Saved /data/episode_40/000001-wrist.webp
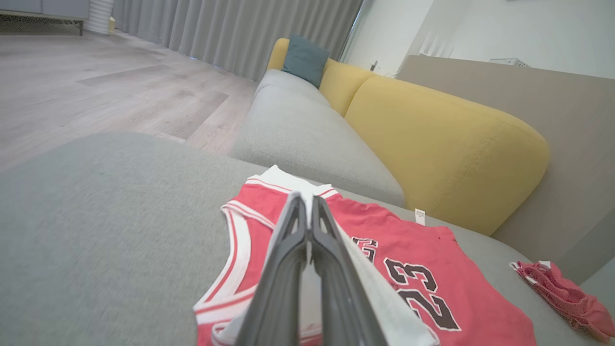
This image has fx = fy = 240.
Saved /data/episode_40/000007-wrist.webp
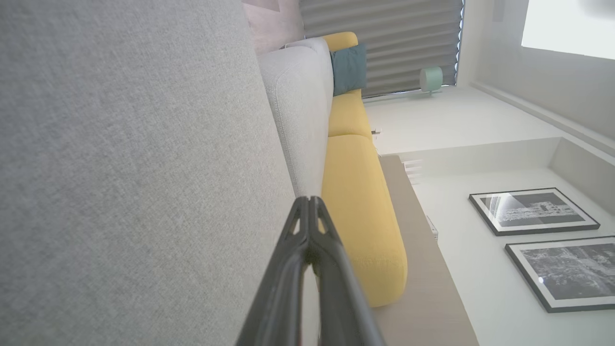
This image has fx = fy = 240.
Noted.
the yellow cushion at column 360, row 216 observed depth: 967 millimeters
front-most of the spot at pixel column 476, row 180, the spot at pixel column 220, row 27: the spot at pixel column 220, row 27
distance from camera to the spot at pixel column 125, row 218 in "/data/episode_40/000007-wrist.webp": 134 millimeters
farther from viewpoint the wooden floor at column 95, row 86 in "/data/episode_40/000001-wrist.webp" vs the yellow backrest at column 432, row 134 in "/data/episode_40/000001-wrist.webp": the wooden floor
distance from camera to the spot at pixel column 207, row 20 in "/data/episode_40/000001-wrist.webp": 3049 millimeters
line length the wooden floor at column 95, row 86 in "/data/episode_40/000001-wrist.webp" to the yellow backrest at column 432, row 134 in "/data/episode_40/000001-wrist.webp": 1814 millimeters
